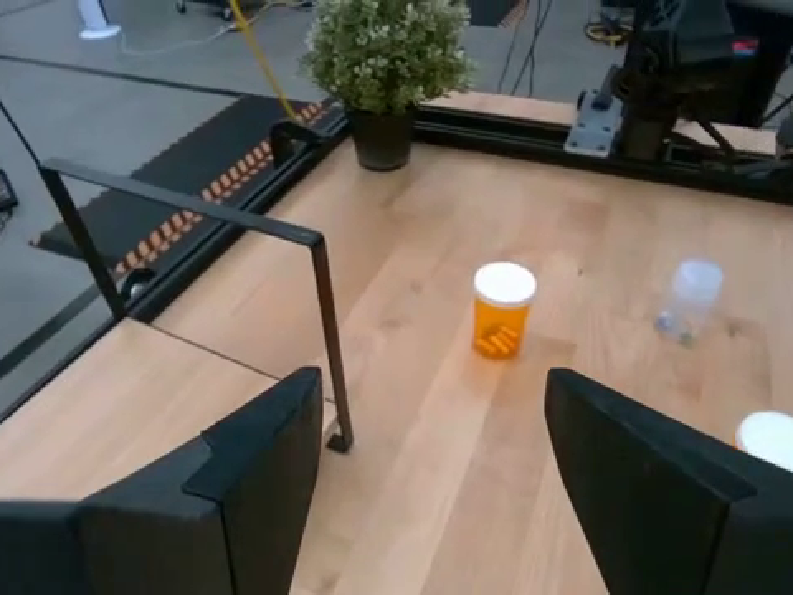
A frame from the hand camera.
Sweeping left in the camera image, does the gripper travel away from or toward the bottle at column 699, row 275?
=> away from
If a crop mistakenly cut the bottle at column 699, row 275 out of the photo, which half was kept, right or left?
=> left
